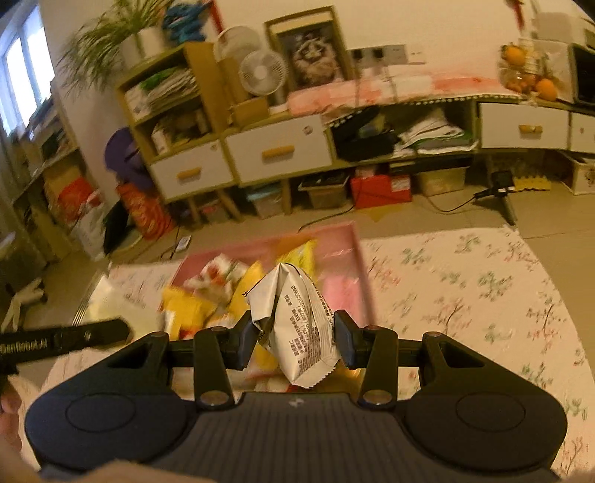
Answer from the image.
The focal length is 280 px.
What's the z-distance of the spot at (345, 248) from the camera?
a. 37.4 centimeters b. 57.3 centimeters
a. 37.4 centimeters
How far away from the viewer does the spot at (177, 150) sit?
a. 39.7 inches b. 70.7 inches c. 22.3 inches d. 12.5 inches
a. 39.7 inches
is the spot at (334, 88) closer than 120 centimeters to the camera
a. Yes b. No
a. Yes
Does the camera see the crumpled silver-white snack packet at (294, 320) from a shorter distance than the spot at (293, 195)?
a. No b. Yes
b. Yes
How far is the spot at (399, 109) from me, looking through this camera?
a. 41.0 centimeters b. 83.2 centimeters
b. 83.2 centimeters
